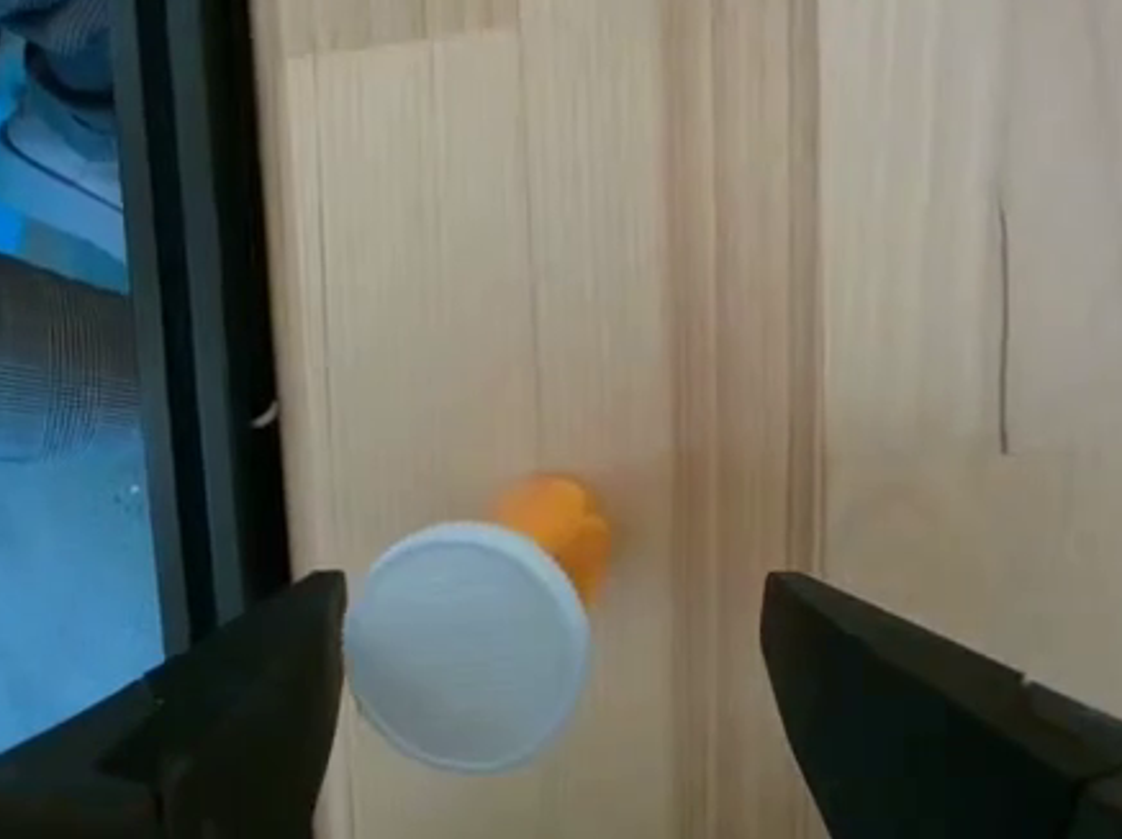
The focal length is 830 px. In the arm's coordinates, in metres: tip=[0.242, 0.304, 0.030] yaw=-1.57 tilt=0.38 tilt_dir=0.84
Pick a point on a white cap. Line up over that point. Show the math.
White cap: at (473, 642)
Where the gripper would land: (567, 598)
Error right in the image ≈ -0.006 m
Error up in the image ≈ 0.000 m
Image right, in the arm's axes = (cos(yaw), sin(yaw)) = (cos(-1.57), sin(-1.57)) = (0.001, -1.000)
Image up, in the arm's axes = (-sin(yaw), cos(yaw)) = (1.000, 0.001)
Move = error right × image right + error up × image up = -0.006 × (0.001, -1.000) + 0.000 × (1.000, 0.001) = (0.000, 0.006) m
New position = tip + move = (0.242, 0.304) + (0.000, 0.006) = (0.242, 0.310) m
Length of the move = √(0.000² + 0.006²) = 0.006 m
Lined up before the move (within 0.02 m)? 0.006 < 0.02, so yes
